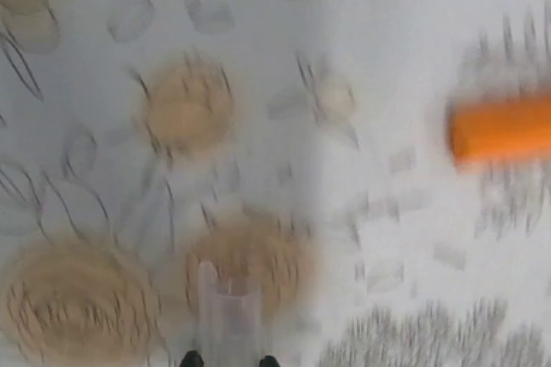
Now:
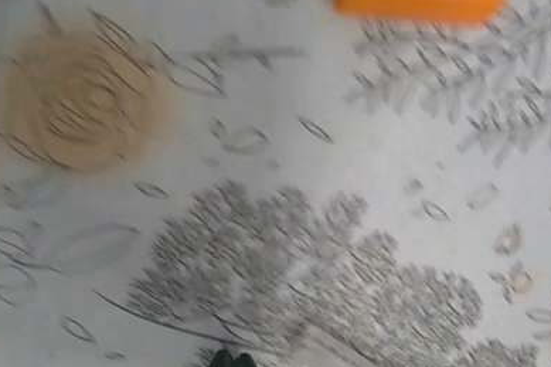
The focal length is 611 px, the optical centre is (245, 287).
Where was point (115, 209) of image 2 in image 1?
[279, 347]
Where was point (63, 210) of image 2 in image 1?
[236, 353]
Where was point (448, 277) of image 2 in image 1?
out of view
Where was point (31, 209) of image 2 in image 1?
[212, 356]
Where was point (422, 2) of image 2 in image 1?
[537, 151]
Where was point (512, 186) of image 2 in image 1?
out of view
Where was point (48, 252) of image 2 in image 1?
out of view
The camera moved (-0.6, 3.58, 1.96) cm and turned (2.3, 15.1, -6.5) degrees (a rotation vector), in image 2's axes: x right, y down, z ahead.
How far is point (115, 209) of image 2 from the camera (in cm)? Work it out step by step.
In image 1: (279, 347)
Lens distortion: small
With the camera's turn undone = (279, 347) rotated by (-2.3, -15.1, 6.5) degrees = (107, 368)
Parallax in y = 368 - 209 = 159 px
Pixels from centre = 368 - 287 = 81 px
Depth = (focal length × move down - pixels from centre × move ahead) / parallax = (611 × 3.58 - 81 × 1.96) / 159 = (2187.38 - 158.76) / 159 = 2028.62 / 159 = 12.8 cm
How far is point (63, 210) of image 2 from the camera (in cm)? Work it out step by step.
In image 1: (236, 353)
Lens distortion: small
With the camera's turn undone = (236, 353) rotated by (-2.3, -15.1, 6.5) degrees = (61, 370)
Parallax in y = 370 - 210 = 160 px
Pixels from centre = 370 - 287 = 83 px
Depth = (focal length × move down - pixels from centre × move ahead) / parallax = (611 × 3.58 - 83 × 1.96) / 160 = (2187.38 - 162.68) / 160 = 2024.7 / 160 = 12.7 cm
